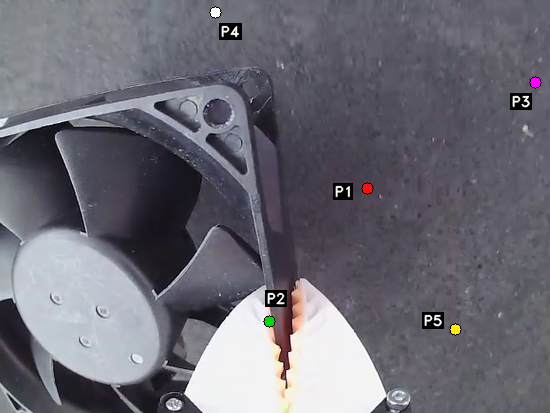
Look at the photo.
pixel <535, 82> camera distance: 148 mm
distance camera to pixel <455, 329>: 185 mm
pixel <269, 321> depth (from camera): 126 mm
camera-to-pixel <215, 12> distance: 149 mm
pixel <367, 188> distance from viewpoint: 168 mm
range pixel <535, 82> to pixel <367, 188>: 80 mm
